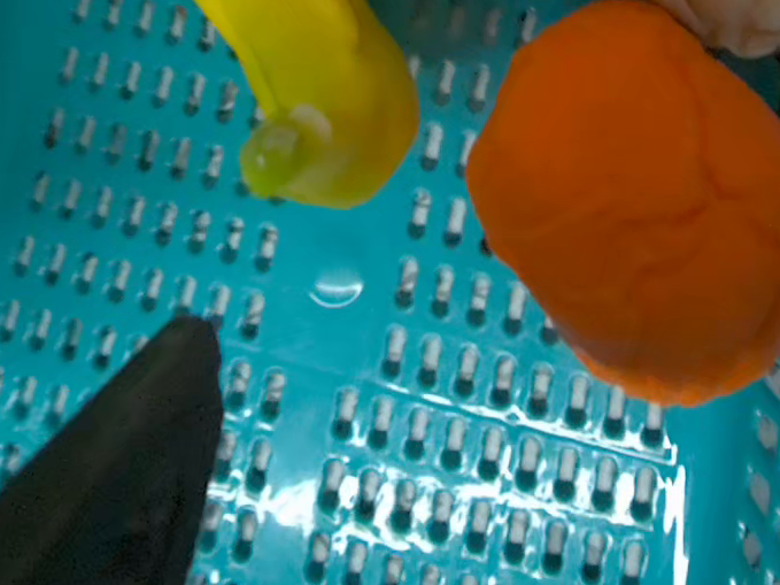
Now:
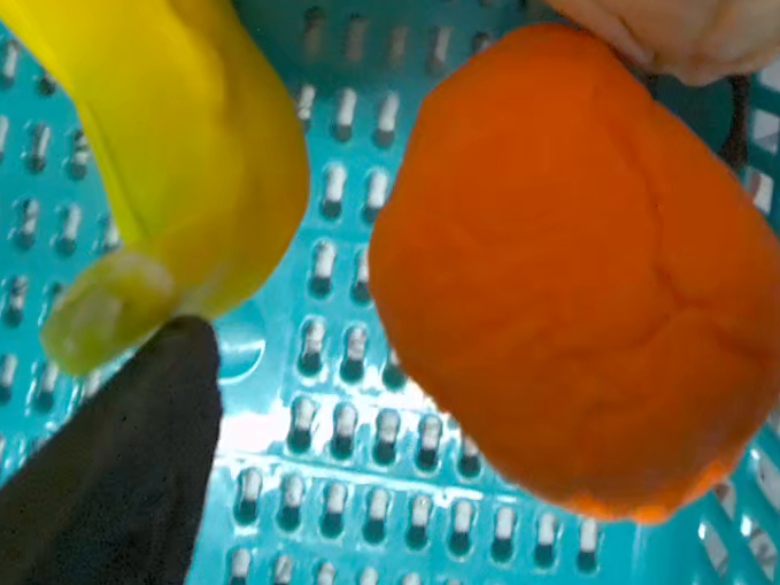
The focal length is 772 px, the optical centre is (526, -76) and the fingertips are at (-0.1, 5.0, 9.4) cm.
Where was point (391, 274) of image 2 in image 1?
[487, 170]
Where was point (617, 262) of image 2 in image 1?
[669, 154]
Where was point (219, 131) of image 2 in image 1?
[353, 60]
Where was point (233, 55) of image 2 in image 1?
[361, 13]
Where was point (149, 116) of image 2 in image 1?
[296, 48]
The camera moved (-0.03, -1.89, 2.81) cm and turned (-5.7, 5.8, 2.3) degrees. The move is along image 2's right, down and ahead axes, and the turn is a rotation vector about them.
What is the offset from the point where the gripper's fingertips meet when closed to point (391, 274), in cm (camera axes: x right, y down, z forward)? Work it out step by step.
In image 1: (487, 170)
Lens distortion: small
Corrected for the turn = (487, 170) rotated by (5.7, -5.8, -2.3) degrees = (418, 92)
Disparity in y = 92 − 274 = -182 px
Pixels from centre = 92 − (-76) = 168 px
Depth = (focal length × move down − pixels from centre × move ahead) / disparity = (772 × (-1.89) − 168 × 2.81) / (-182) = (-1459.08 − 472.08) / (-182) = -1931.16 / (-182) = 10.6 cm
Right of the camera ≈ -1.9 cm
Down from the camera ≈ 4.5 cm
From the fingertips = (right, down, depth) − fingertips = (-1.9, 4.5, 10.6) − (-0.1, 5.0, 9.4) = (-1.8, -0.5, 1.2) cm
Between the fingers? maybe
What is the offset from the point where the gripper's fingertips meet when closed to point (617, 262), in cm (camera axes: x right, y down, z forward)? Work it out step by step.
In image 1: (669, 154)
Lens distortion: small
Corrected for the turn = (669, 154) rotated by (5.7, -5.8, -2.3) degrees = (594, 66)
Disparity in y = 66 − 262 = -196 px
Pixels from centre = 66 − (-76) = 142 px
Depth = (focal length × move down − pixels from centre × move ahead) / disparity = (772 × (-1.89) − 142 × 2.81) / (-196) = (-1459.08 − 399.02) / (-196) = -1858.1 / (-196) = 9.5 cm
Right of the camera ≈ 1.1 cm
Down from the camera ≈ 3.9 cm
From the fingertips = (right, down, depth) − fingertips = (1.1, 3.9, 9.5) − (-0.1, 5.0, 9.4) = (1.2, -1.1, 0.1) cm
Between the fingers? maybe
